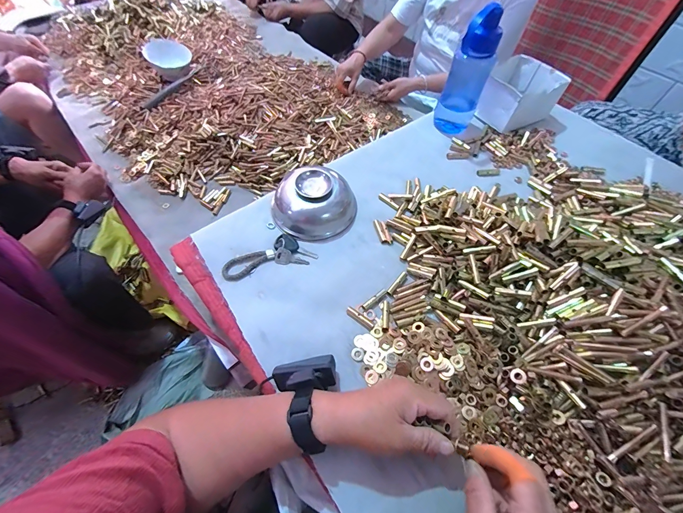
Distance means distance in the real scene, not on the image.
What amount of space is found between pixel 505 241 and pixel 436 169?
23.2 centimetres

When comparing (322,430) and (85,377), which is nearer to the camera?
(322,430)

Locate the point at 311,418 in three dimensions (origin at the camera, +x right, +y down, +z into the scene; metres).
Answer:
(-0.029, 0.158, 0.298)

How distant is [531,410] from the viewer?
13.68 inches

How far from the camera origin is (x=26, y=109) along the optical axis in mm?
967

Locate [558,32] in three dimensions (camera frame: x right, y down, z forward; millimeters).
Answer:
(884, -912, 1249)

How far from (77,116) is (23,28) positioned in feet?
2.217

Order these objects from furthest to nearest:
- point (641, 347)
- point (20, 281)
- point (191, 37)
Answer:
point (191, 37)
point (20, 281)
point (641, 347)

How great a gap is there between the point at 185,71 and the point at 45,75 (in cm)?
48.2

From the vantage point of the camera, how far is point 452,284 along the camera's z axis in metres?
0.444

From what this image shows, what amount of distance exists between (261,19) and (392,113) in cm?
90.1

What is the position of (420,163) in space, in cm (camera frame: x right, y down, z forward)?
(15.5, -18.2, 60.0)

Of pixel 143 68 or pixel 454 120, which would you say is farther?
pixel 143 68

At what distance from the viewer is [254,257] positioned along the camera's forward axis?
462 millimetres

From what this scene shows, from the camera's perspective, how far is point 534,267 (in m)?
0.401

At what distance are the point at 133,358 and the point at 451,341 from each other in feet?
3.163

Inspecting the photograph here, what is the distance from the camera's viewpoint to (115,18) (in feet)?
4.050

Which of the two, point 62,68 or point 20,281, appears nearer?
point 20,281

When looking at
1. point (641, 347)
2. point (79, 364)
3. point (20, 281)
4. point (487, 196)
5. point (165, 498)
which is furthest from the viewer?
point (79, 364)

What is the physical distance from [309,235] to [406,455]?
1.062ft

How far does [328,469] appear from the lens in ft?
1.107

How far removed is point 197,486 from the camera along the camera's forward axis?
0.298 m

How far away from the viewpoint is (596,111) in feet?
2.604
